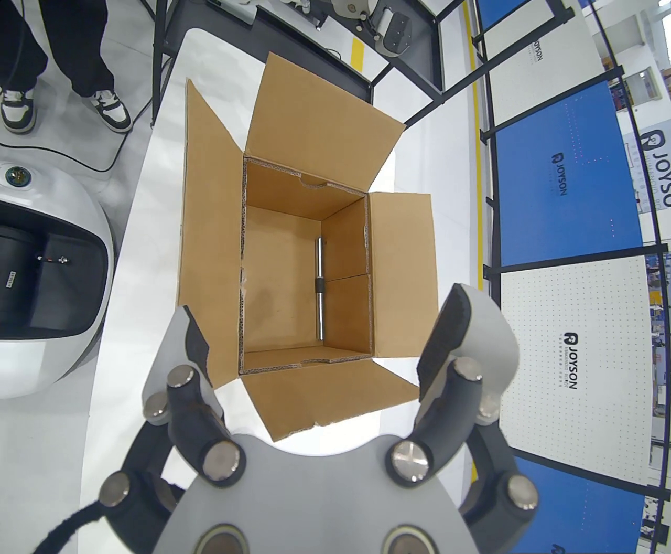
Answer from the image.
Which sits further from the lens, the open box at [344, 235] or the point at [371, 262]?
The open box at [344, 235].

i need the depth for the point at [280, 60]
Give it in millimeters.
Approx. 278 mm.

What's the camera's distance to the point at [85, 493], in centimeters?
Approx. 34.1 cm.

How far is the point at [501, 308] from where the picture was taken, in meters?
Approx. 2.144 m.

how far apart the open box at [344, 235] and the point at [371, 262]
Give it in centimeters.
Approx. 10.0 cm.

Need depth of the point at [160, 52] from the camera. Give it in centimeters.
Approx. 64.3 cm.

